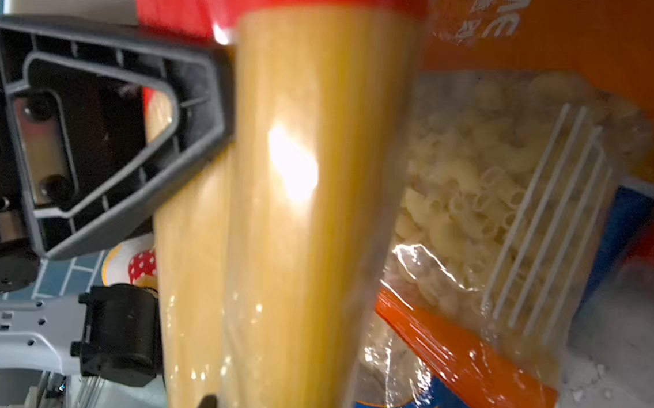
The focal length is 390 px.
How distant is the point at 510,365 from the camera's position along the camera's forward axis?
17.1 cm

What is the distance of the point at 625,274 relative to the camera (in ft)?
0.68

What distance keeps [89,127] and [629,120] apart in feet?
0.62

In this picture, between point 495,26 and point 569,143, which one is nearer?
point 569,143

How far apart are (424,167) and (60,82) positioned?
162 mm

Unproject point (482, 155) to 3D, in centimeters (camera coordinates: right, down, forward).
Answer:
(6.6, -2.0, 18.6)

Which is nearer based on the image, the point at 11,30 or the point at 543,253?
the point at 11,30

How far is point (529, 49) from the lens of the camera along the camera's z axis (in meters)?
0.18

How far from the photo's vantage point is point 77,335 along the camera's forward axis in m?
0.33

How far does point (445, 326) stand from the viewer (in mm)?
188

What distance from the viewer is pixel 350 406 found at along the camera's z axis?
0.228 feet

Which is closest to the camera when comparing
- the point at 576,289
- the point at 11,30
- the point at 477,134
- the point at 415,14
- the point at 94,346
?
the point at 415,14

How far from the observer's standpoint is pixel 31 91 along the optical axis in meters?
0.08

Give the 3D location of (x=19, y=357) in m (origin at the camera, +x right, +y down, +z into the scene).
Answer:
(-0.269, 0.127, 0.307)

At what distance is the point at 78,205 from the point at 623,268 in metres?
0.23

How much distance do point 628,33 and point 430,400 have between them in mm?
173

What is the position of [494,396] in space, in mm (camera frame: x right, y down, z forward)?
(66, 73, 177)

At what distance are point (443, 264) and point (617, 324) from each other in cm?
8.7

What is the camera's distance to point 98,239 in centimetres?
8.8

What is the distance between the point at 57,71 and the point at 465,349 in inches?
7.08

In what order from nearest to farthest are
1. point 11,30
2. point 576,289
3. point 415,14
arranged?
point 415,14 < point 11,30 < point 576,289

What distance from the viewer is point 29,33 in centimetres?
8.1
